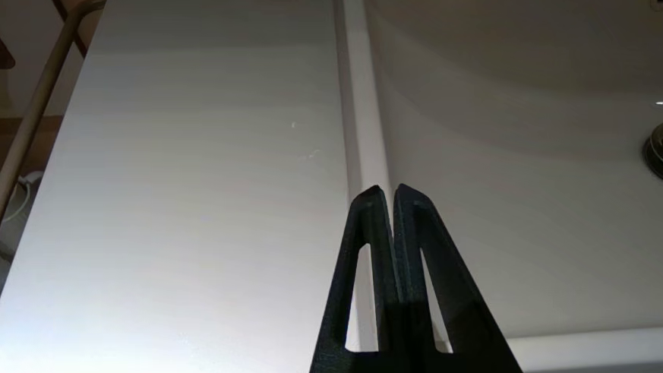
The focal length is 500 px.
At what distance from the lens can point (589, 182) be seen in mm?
415

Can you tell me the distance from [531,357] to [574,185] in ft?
0.78

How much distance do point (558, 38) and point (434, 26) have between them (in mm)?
117

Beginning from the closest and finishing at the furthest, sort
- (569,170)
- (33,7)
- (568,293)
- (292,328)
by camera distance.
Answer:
(292,328)
(568,293)
(569,170)
(33,7)

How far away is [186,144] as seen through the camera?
0.37m

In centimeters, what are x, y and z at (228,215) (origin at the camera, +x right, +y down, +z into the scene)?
(-6.9, 2.0, 33.3)

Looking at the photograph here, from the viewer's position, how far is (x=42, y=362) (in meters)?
0.27

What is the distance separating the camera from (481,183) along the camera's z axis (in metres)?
0.41

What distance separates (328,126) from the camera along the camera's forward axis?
1.270 feet

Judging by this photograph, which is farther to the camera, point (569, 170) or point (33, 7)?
point (33, 7)

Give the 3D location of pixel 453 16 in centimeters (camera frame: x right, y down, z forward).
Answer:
(10.7, -14.9, 44.1)

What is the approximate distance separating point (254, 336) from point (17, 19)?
511mm

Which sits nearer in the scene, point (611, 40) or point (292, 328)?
point (292, 328)

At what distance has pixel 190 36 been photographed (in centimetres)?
45.7

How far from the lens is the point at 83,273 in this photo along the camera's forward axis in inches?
12.01

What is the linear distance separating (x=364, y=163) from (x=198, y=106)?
6.91 inches

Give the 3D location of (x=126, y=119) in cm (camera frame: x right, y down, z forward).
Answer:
(-15.9, -5.1, 38.9)

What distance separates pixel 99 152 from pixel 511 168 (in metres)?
0.33

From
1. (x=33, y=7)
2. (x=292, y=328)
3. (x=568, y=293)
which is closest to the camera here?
(x=292, y=328)

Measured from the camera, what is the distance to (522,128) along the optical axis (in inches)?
17.89

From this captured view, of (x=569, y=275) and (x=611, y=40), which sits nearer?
(x=569, y=275)

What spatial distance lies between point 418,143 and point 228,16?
0.729ft

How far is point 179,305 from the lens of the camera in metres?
0.29
